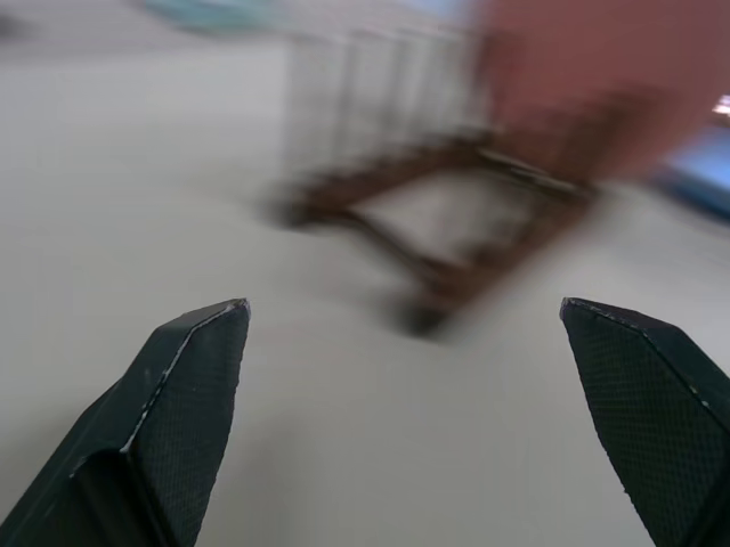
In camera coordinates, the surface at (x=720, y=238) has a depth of 0.342 meters.
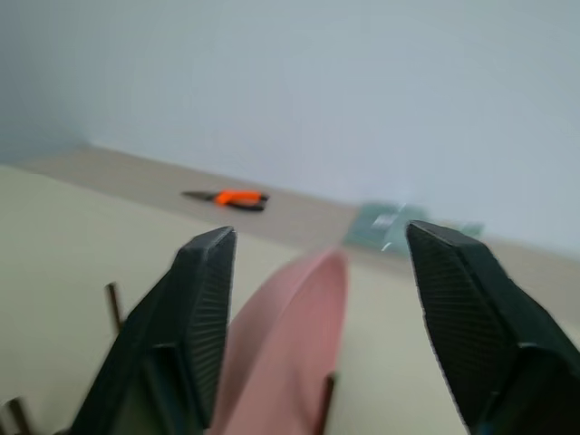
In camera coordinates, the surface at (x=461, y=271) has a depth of 0.071 meters.
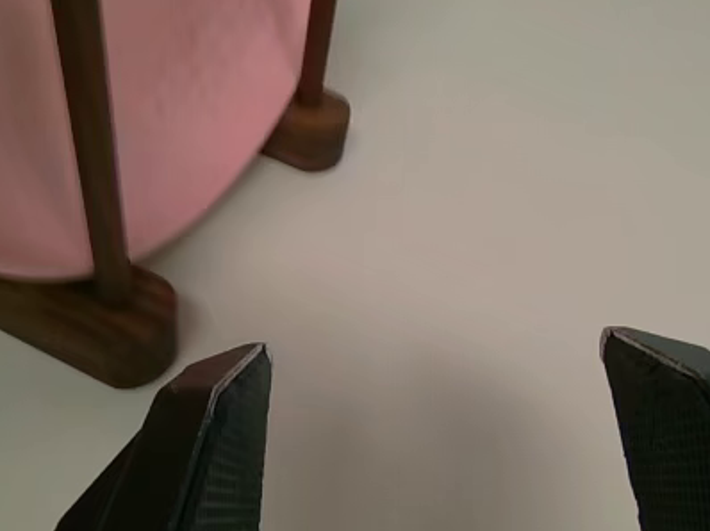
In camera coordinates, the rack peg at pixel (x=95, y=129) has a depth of 0.126 meters.
